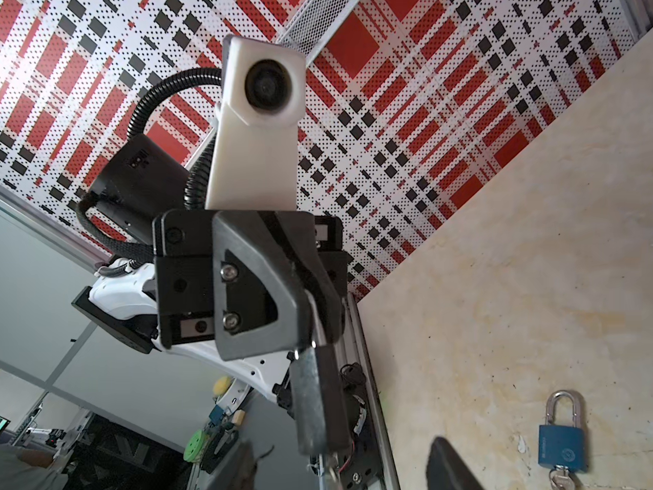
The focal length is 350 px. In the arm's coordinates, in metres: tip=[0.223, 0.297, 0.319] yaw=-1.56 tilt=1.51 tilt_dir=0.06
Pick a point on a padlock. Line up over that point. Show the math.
Padlock: at (318, 407)
Going straight down, the gripper lands at: (332, 463)
Offset right in the picture ~ 0.002 m
Offset up in the picture ~ 0.012 m
Picture right, in the arm's axes = (cos(yaw), sin(yaw)) = (cos(-1.56), sin(-1.56)) = (0.011, -1.000)
Picture up, in the arm's axes = (-sin(yaw), cos(yaw)) = (1.000, 0.011)
Move = offset right * picture right + offset up * picture up = 0.002 * (0.011, -1.000) + 0.012 * (1.000, 0.011) = (0.012, -0.002) m
New position = tip + move = (0.223, 0.297) + (0.012, -0.002) = (0.235, 0.295) m
Distance to move = sqrt(0.012**2 + (-0.002)**2) = 0.012 m
Lined up before the move (within 0.02 m)? 0.012 < 0.02, so yes
